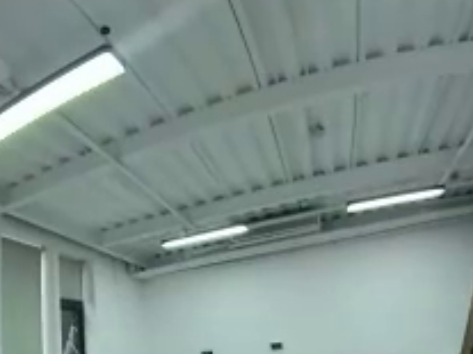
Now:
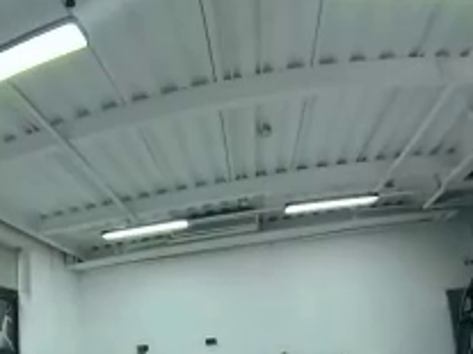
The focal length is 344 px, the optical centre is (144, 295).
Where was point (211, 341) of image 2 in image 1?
[276, 346]
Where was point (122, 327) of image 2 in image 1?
[187, 333]
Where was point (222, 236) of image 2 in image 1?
[284, 238]
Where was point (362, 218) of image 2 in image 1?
[430, 211]
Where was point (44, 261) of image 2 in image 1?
[107, 272]
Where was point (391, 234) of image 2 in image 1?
[462, 226]
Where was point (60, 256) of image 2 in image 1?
[123, 266]
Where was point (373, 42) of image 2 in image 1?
[419, 30]
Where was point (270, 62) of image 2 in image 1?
[314, 63]
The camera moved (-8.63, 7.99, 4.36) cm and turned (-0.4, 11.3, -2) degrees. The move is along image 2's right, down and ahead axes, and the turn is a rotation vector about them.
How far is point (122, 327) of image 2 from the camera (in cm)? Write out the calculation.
Match in image 1: (187, 333)
Lens distortion: small
Corrected for the turn = (187, 333) rotated by (0.4, -11.3, 2) degrees = (118, 331)
Shift in x = 118 - 122 = -4 px, too small to triangulate
Depth by eye ≈ 512.4 cm
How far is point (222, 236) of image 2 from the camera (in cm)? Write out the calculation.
Match in image 1: (284, 238)
Lens distortion: too large to triangulate
Depth by eye ≈ 474.7 cm
